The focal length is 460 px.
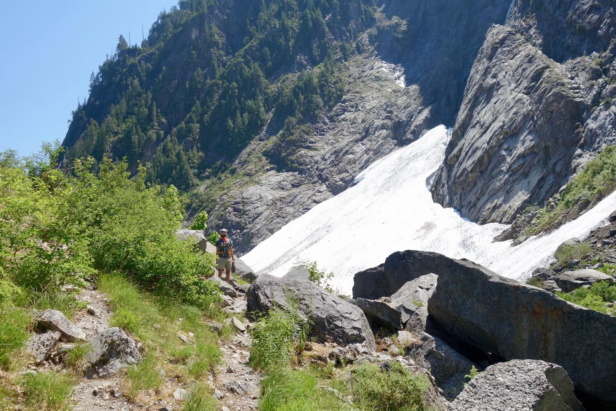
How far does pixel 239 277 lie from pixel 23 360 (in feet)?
33.1

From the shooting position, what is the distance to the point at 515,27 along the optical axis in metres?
59.8

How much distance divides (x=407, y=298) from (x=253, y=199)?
68.1 meters

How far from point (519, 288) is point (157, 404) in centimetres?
651

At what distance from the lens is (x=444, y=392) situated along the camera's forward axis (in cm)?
853

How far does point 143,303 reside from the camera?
318 inches

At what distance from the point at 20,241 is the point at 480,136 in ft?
159

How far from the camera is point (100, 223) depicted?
10383mm

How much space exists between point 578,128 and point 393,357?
37.3 meters

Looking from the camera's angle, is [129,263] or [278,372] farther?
[129,263]

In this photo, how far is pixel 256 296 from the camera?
9.85 m

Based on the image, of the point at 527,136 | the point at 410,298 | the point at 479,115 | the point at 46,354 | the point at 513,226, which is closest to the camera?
the point at 46,354

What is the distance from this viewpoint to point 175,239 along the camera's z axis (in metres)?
10.5

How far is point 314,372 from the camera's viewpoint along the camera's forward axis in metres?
7.64

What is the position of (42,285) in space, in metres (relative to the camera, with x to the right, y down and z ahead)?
(-4.00, 1.20, 6.95)

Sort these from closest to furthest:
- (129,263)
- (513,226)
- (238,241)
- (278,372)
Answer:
(278,372) → (129,263) → (513,226) → (238,241)

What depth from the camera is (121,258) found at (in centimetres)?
923

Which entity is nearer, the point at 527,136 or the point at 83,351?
the point at 83,351

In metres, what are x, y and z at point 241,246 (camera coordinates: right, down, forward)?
(-10.44, 6.50, 72.75)

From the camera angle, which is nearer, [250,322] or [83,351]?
[83,351]

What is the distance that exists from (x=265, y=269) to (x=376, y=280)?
33.3m

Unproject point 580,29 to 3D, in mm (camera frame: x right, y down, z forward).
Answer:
(27524, -17775, 46688)

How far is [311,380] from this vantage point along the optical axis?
6.99m
